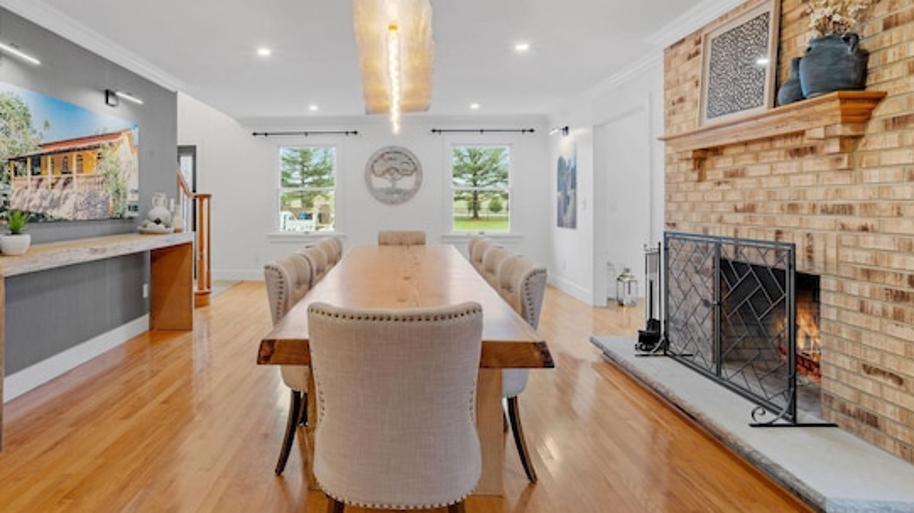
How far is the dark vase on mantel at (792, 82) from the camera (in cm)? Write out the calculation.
Endpoints: (792, 58), (795, 102)
Physical size ~ 21.8 cm
Apparent size = sqrt((795 - 792)**2 + (102 - 58)**2) = 44 px
Focal length ~ 530 px
Depth = focal length * physical size / apparent size = 530 * 21.8 / 44 = 262.6 cm
